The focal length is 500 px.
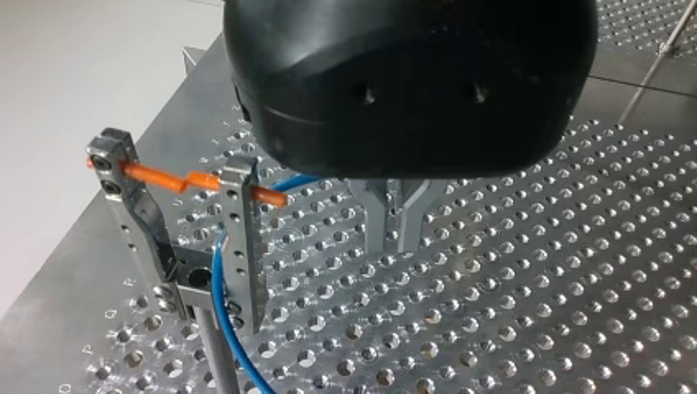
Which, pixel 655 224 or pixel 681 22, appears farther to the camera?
pixel 681 22

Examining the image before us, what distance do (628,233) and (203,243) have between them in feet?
0.881

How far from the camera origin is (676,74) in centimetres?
46.5

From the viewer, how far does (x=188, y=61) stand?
447mm

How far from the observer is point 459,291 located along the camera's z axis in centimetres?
28.5

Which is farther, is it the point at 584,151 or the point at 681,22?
the point at 681,22

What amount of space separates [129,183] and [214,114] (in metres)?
0.276

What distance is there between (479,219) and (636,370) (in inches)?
4.68

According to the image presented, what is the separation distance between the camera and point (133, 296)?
10.43 inches

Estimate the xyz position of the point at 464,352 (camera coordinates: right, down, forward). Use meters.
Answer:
(0.058, 0.075, 0.260)

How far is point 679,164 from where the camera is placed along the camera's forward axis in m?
0.378

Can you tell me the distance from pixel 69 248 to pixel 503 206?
10.43 inches

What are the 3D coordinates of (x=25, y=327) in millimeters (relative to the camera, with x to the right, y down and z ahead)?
(-162, 59, 248)

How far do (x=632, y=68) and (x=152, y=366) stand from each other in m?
0.468

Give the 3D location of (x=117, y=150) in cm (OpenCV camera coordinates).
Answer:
(-4.7, -1.1, 10.0)

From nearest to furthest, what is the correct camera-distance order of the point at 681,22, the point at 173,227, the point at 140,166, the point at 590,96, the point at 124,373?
the point at 140,166
the point at 124,373
the point at 173,227
the point at 590,96
the point at 681,22

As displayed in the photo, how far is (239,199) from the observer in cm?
9.7

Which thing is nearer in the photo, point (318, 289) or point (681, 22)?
point (318, 289)

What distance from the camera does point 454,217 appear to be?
322 millimetres

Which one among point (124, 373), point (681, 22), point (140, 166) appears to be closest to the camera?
point (140, 166)

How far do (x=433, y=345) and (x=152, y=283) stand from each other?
0.558ft

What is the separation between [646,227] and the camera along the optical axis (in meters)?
0.331

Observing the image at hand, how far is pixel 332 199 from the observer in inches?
12.71
